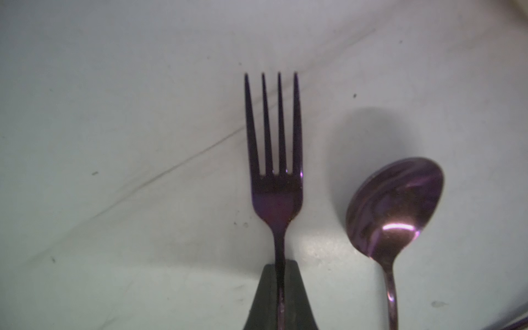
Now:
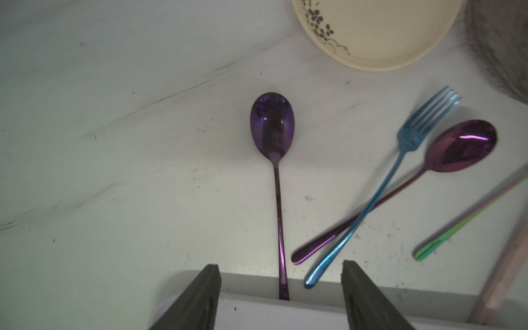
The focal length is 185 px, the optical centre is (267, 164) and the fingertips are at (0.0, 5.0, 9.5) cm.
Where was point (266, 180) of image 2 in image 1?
[369, 287]
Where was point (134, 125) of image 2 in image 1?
[116, 231]
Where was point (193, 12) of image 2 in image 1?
out of view
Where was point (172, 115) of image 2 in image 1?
[183, 205]
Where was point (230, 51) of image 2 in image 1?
[286, 54]
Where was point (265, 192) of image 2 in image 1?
[365, 304]
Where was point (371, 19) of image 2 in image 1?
out of view
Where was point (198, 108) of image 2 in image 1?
[230, 185]
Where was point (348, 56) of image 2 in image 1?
out of view
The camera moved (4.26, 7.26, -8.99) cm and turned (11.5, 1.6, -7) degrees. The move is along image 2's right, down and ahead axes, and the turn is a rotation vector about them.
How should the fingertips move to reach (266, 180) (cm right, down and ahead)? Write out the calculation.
In image 1: (369, 287)
Lens distortion: small
Corrected for the turn = (369, 287) rotated by (-11.5, -1.6, 7) degrees = (360, 361)
Parallax in y = 361 - 180 = 181 px
Pixels from centre = 361 - 164 = 197 px
Depth = (focal length * move down - pixels from centre * move ahead) / parallax = (185 * 7.26 - 197 * (-8.99)) / 181 = (1343.1 - (-1771.03)) / 181 = 3114.13 / 181 = 17.2 cm
Right of the camera = (x - centre x) * depth / focal length = (266 - 267) * 17.2 / 185 = -0.1 cm
Down from the camera = (y - centre y) * depth / focal length = (180 - 164) * 17.2 / 185 = 1.5 cm
From the fingertips = (right, down, depth) - fingertips = (-0.1, 1.5, 17.2) - (0.0, 5.0, 9.5) = (-0.1, -3.5, 7.7) cm
Between the fingers? no
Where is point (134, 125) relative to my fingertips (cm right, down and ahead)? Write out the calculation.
In image 1: (116, 231)
Lens distortion: small
Corrected for the turn = (116, 231) rotated by (-11.5, -1.6, 7) degrees = (82, 257)
Parallax in y = 257 - 125 = 132 px
Pixels from centre = 257 - 164 = 93 px
Depth = (focal length * move down - pixels from centre * move ahead) / parallax = (185 * 7.26 - 93 * (-8.99)) / 132 = (1343.1 - (-836.07)) / 132 = 2179.17 / 132 = 16.5 cm
Right of the camera ~ -12.0 cm
Down from the camera ~ -3.2 cm
From the fingertips = (right, down, depth) - fingertips = (-12.0, -3.2, 16.5) - (0.0, 5.0, 9.5) = (-12.0, -8.2, 7.0) cm
Between the fingers? no
